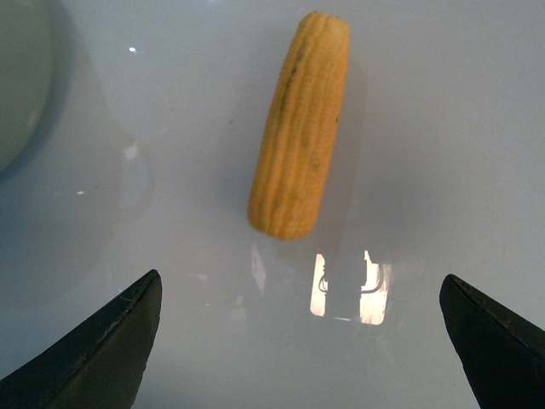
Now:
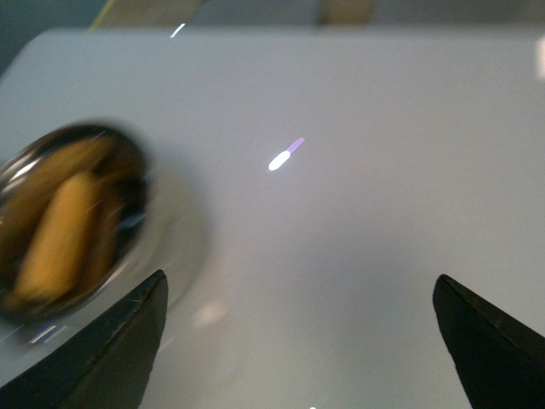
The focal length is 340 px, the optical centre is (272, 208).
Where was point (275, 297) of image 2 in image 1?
[167, 99]
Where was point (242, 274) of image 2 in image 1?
[115, 78]
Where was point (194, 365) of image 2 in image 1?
[82, 209]
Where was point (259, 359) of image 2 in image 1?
[161, 182]
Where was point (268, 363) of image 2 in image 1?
[174, 184]
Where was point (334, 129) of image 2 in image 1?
out of view
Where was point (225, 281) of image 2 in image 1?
[94, 92]
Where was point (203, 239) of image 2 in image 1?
[48, 38]
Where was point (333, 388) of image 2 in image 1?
hidden
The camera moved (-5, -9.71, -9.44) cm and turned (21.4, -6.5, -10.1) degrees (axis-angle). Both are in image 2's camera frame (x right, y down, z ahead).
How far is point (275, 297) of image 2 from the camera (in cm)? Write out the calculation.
Match in image 1: (167, 99)
Lens distortion: small
With the camera's turn undone = (167, 99) rotated by (-21.4, 6.5, 10.1) degrees = (221, 218)
Disparity in y = 218 - 297 = -79 px
Pixels from centre = 218 - 208 = 10 px
Depth = (focal length * move down - pixels from centre * move ahead) / disparity = (340 * (-9.71) - 10 * (-9.44)) / (-79) = (-3301.4 - (-94.4)) / (-79) = -3207 / (-79) = 40.6 cm
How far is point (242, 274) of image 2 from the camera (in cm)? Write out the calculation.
Match in image 1: (115, 78)
Lens distortion: small
With the camera's turn undone = (115, 78) rotated by (-21.4, 6.5, 10.1) degrees = (181, 194)
Disparity in y = 194 - 274 = -80 px
Pixels from centre = 194 - 208 = -14 px
Depth = (focal length * move down - pixels from centre * move ahead) / disparity = (340 * (-9.71) - (-14) * (-9.44)) / (-80) = (-3301.4 - 132.16) / (-80) = -3433.56 / (-80) = 42.9 cm
